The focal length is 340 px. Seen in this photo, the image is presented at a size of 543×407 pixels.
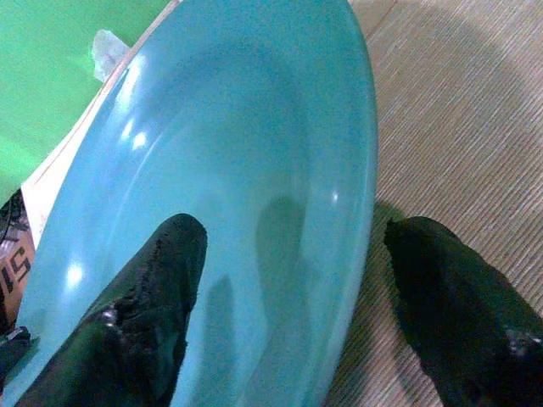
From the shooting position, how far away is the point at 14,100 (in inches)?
12.47

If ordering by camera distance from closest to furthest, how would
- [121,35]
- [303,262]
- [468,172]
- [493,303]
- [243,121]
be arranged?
[493,303] → [303,262] → [468,172] → [243,121] → [121,35]

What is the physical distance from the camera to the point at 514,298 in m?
0.07

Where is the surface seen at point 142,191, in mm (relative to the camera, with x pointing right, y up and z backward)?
(-74, 5, -199)

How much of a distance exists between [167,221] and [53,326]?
0.15m

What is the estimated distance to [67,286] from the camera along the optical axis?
0.658 ft

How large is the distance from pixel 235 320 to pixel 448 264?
70 millimetres

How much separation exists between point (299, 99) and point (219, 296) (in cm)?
7.2

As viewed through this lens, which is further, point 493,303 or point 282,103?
point 282,103

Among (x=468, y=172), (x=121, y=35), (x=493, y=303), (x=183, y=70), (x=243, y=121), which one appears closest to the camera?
(x=493, y=303)

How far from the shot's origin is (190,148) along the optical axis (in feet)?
0.57

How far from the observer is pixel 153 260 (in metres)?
0.07

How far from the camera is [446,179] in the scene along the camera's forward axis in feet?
0.36

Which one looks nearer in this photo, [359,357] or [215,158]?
[359,357]

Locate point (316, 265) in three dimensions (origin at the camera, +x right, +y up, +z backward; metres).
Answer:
(0.010, -0.015, -0.079)

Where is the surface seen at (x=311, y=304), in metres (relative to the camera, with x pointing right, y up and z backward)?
(0.009, -0.023, -0.075)

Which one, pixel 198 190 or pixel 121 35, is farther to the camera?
pixel 121 35

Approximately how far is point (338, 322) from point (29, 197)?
0.36 m

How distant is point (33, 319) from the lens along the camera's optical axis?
0.20 m

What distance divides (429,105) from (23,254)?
0.967 ft

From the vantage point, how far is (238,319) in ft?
0.37

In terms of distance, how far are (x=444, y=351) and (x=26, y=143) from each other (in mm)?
398

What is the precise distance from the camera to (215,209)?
0.454ft
